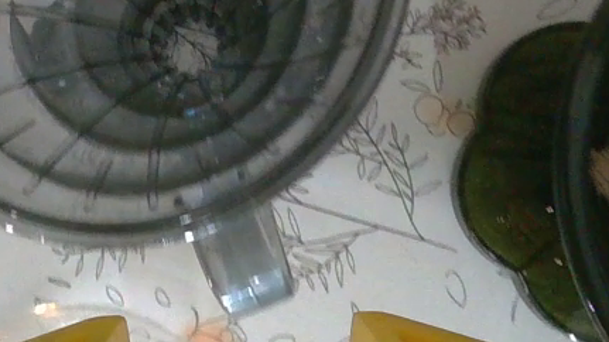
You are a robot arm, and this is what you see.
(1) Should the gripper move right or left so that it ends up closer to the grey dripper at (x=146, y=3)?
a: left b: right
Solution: a: left
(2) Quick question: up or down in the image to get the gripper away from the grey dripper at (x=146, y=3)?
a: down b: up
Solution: a: down
